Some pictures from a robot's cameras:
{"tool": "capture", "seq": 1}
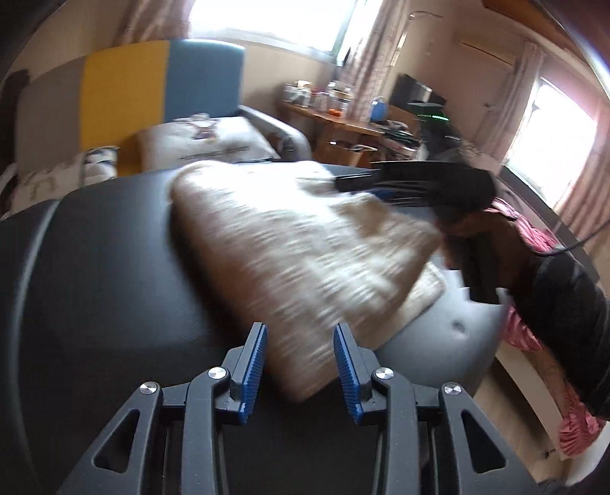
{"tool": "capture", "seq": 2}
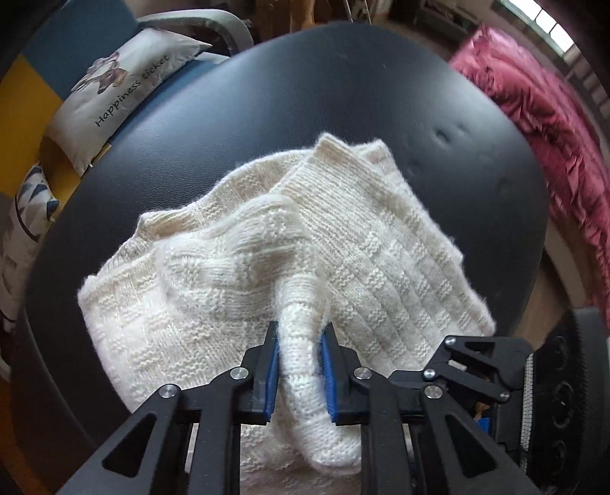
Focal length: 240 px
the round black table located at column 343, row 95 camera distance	235 mm
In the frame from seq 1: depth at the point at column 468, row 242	184 mm
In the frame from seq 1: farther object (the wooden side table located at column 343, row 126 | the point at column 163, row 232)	The wooden side table located at column 343, row 126
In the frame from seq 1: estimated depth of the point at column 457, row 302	311 mm
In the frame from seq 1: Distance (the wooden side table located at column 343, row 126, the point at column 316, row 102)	283 mm
